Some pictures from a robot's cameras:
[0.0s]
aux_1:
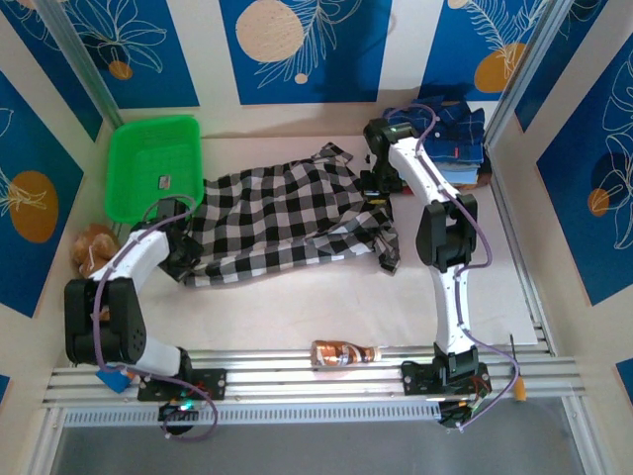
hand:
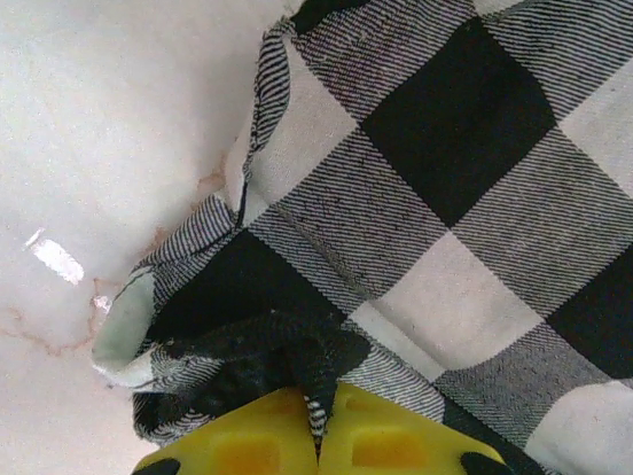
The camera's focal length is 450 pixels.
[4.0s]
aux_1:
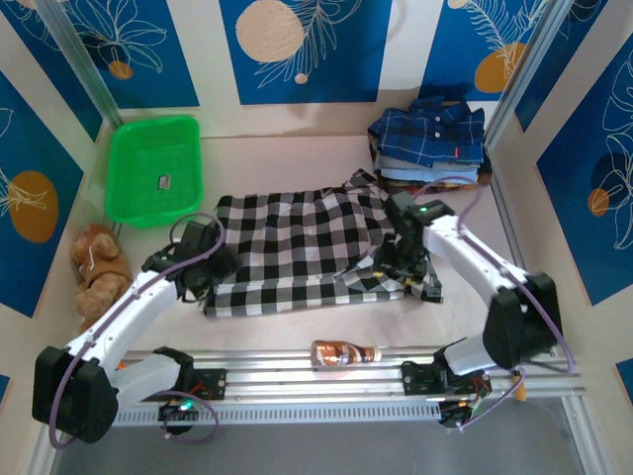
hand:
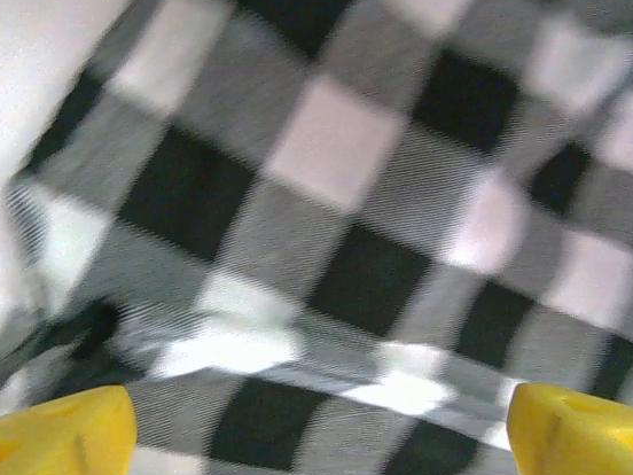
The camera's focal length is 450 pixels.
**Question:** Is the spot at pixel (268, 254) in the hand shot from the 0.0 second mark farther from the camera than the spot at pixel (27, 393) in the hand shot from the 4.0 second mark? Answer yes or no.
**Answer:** no

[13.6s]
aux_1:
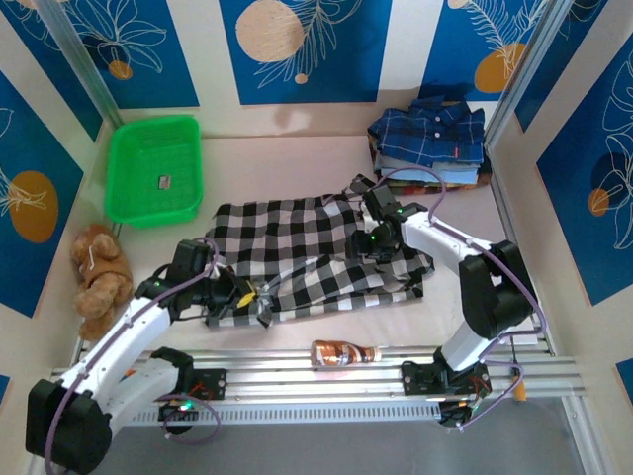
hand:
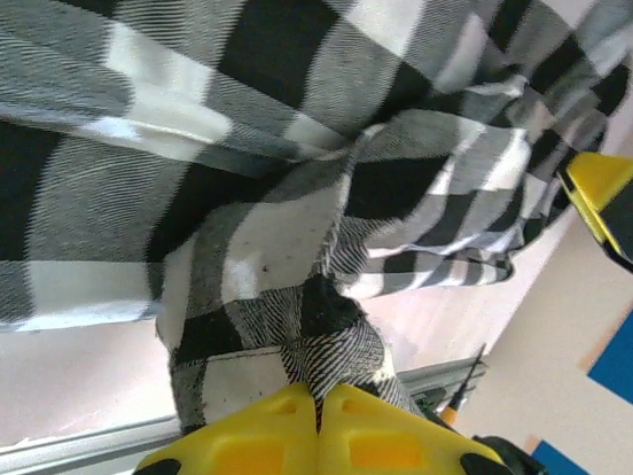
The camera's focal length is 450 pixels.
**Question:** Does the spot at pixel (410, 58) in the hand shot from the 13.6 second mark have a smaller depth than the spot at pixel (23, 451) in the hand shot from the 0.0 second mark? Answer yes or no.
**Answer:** no

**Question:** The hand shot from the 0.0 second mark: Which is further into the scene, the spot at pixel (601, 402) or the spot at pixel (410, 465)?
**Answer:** the spot at pixel (601, 402)

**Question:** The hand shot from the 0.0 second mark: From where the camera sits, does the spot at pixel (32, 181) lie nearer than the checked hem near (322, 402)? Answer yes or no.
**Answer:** no

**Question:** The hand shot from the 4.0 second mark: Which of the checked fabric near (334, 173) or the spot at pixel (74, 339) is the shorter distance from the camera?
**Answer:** the spot at pixel (74, 339)

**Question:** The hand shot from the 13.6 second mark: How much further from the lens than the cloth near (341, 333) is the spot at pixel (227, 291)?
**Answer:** 2.5 centimeters

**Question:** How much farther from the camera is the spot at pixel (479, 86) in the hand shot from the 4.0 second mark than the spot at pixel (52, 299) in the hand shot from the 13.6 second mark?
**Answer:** 5.3 centimeters

